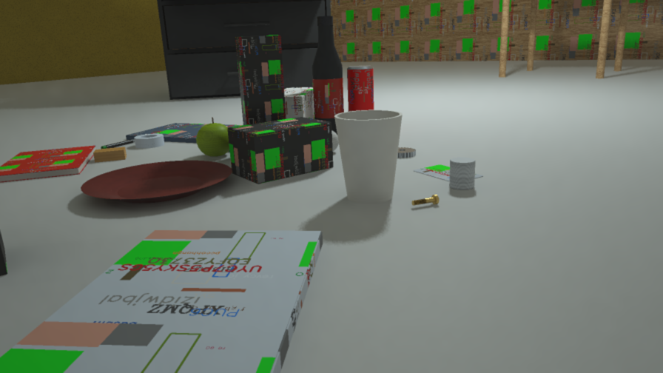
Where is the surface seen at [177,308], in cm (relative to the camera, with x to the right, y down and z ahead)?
(-10.8, 8.5, 35.1)

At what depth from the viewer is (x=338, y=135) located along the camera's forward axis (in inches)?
23.25

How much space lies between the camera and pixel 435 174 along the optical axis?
0.705 meters

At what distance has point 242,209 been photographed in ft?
1.954

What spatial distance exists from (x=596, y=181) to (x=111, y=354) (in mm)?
592

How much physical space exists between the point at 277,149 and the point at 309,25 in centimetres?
123.0

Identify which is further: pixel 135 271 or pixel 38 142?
pixel 38 142

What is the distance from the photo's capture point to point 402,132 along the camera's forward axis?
3.376 ft

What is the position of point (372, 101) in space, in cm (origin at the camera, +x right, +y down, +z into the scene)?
(8.3, -17.2, 101.8)

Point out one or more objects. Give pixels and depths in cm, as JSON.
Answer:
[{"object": "bolt", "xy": [432, 200], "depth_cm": 57.7}, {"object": "book", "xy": [46, 163], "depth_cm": 82.6}, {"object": "plate", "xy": [156, 180], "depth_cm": 72.1}, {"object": "box", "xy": [280, 149], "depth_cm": 70.6}]

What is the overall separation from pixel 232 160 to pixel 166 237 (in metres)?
0.281

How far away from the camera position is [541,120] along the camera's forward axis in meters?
1.096

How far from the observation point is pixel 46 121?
1418 millimetres

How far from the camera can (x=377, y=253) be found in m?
0.457

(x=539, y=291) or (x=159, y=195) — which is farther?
(x=159, y=195)

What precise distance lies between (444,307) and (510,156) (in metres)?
0.492

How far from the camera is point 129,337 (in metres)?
0.318

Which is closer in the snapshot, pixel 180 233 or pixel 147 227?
pixel 180 233
